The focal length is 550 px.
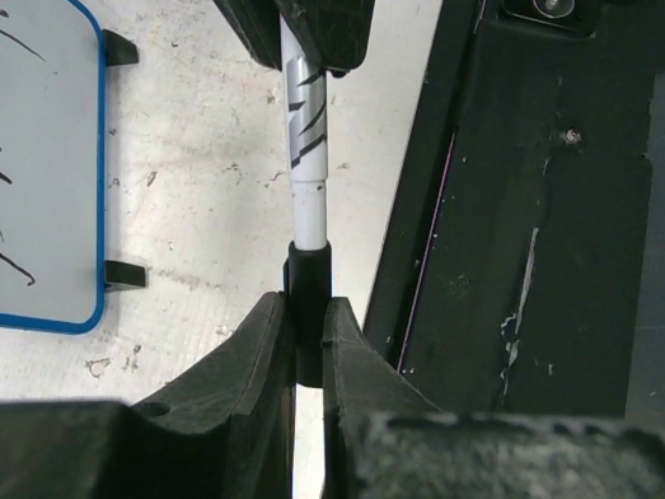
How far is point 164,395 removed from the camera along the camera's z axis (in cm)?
8.2

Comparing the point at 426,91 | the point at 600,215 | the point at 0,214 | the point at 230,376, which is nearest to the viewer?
the point at 230,376

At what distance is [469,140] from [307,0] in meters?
0.283

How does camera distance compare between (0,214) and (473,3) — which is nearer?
(0,214)

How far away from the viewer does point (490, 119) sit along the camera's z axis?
0.375m

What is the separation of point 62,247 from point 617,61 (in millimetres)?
383

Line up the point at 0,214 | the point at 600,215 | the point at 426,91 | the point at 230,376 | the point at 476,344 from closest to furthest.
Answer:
the point at 230,376, the point at 0,214, the point at 476,344, the point at 600,215, the point at 426,91

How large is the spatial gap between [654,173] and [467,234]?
0.135 m

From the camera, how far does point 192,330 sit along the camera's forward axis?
331 mm

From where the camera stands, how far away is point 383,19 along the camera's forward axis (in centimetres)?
39.6

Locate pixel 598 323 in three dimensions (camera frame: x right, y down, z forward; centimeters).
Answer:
(16.3, 4.5, 33.7)

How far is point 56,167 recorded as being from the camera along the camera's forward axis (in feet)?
0.987

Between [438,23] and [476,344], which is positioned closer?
[476,344]

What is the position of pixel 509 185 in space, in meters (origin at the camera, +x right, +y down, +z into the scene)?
(0.116, -0.042, 0.361)

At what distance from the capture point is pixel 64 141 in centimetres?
31.1

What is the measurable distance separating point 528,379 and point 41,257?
0.279 meters

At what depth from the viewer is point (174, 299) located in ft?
1.102

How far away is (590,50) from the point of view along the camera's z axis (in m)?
0.389

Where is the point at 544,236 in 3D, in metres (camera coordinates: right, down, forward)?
(0.135, -0.009, 0.352)

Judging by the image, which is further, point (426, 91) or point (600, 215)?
point (426, 91)

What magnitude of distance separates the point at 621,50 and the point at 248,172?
27.8cm

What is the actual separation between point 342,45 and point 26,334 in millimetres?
297

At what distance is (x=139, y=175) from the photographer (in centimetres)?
35.7
